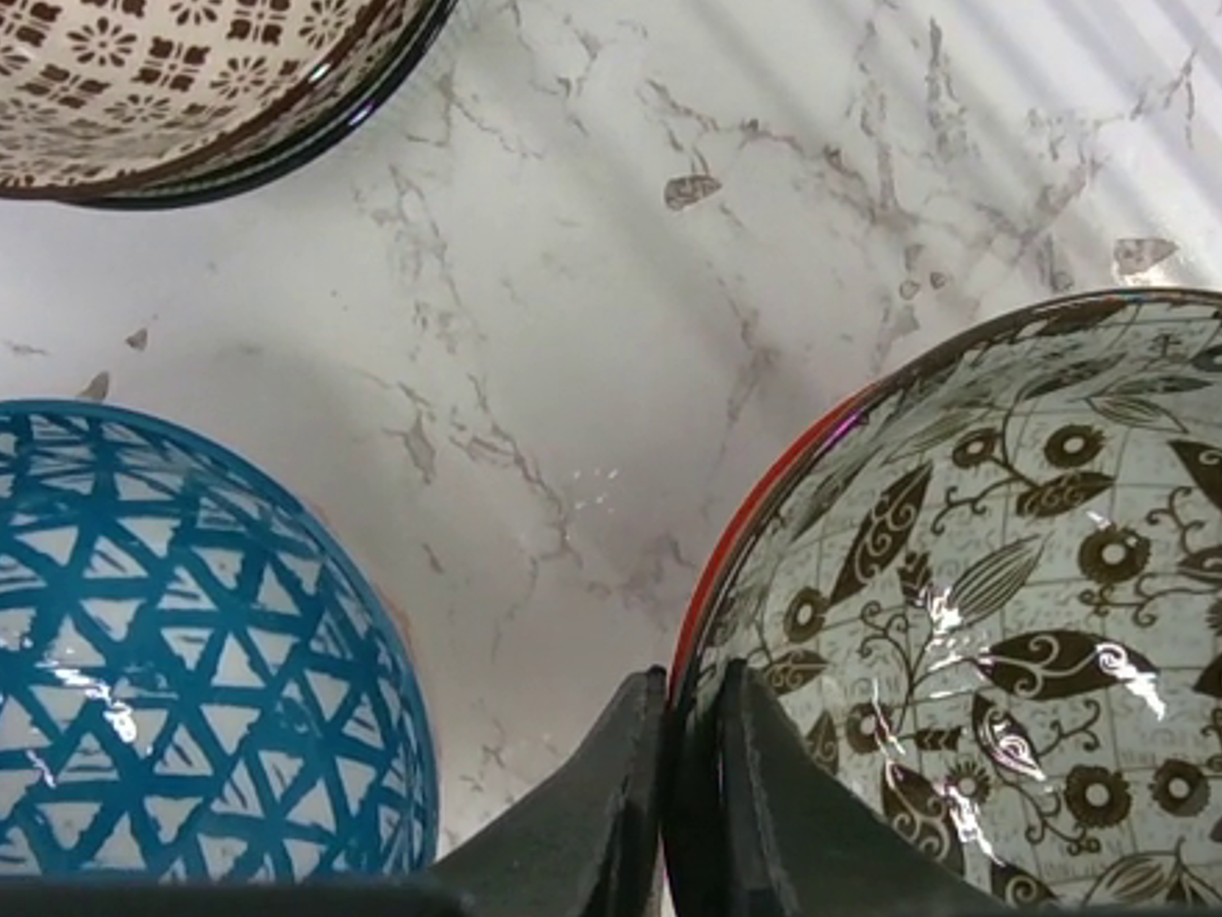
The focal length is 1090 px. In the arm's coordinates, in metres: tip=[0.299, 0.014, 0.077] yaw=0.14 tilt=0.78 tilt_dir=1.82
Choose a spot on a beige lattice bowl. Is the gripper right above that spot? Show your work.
Beige lattice bowl: at (9, 40)
Where the gripper would land: (695, 692)
Offset right in the picture ≈ -0.111 m
Offset up in the picture ≈ 0.098 m
Picture right, in the arm's axes = (cos(yaw), sin(yaw)) = (cos(0.14), sin(0.14)) = (0.990, 0.140)
Picture up, in the arm's axes = (-sin(yaw), cos(yaw)) = (-0.140, 0.990)
Move = offset right × picture right + offset up × picture up = -0.111 × (0.990, 0.140) + 0.098 × (-0.140, 0.990) = (-0.124, 0.081) m
New position = tip + move = (0.299, 0.014) + (-0.124, 0.081) = (0.175, 0.095) m
Distance to move = √((-0.124)² + 0.081²) = 0.148 m
Lined up (within 0.02 m)? 0.148 ≥ 0.02, so no
